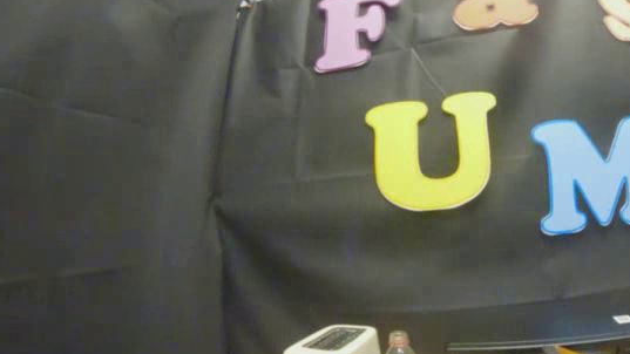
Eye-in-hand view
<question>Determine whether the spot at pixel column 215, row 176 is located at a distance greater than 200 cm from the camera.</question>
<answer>nope</answer>
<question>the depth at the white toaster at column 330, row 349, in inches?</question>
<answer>25.6 in</answer>
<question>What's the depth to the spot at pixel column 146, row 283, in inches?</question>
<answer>33.4 in</answer>
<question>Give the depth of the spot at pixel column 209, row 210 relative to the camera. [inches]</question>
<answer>43.5 in</answer>
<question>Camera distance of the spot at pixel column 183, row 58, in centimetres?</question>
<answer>111.0 cm</answer>
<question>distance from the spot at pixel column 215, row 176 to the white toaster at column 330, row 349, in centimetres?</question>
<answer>72.9 cm</answer>
